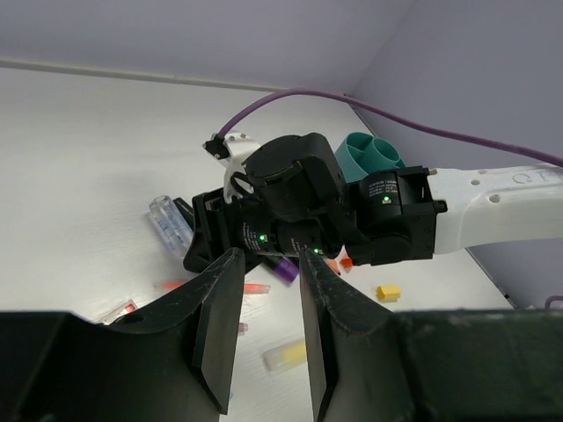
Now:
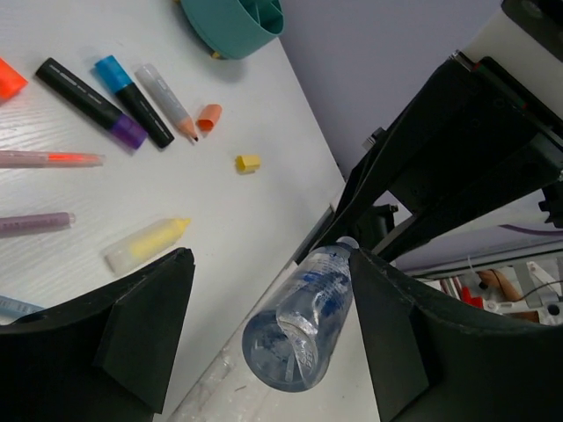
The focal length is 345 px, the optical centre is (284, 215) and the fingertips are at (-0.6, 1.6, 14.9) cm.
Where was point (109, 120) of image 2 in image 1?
[274, 263]
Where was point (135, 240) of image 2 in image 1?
[287, 347]
